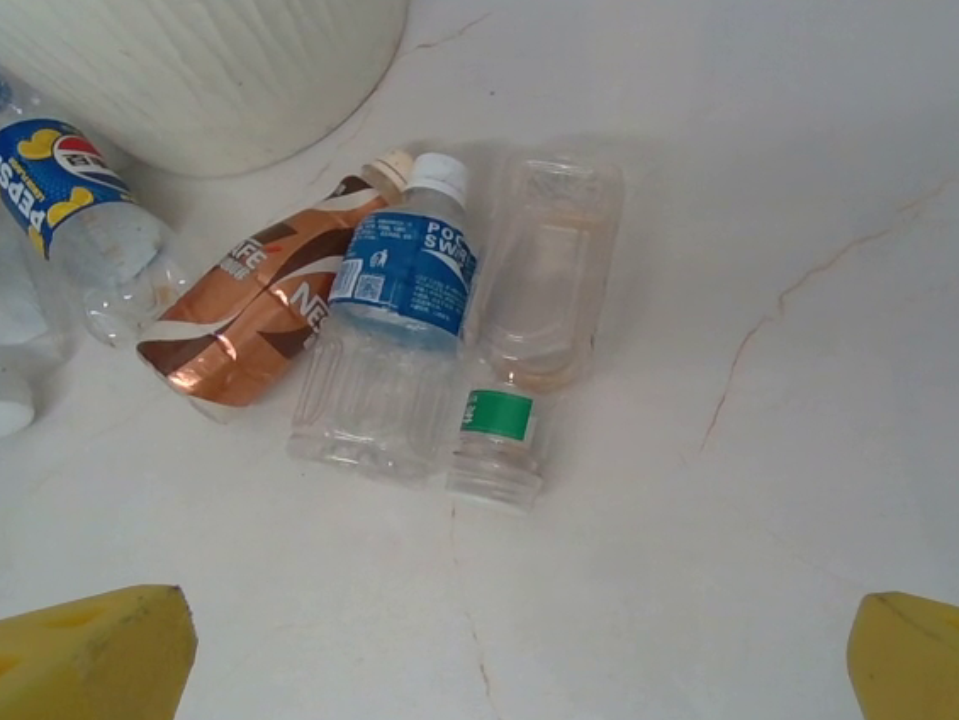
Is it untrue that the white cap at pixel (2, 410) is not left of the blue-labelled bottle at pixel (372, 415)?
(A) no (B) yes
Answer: (B)
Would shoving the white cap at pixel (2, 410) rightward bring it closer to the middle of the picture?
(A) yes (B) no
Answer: (A)
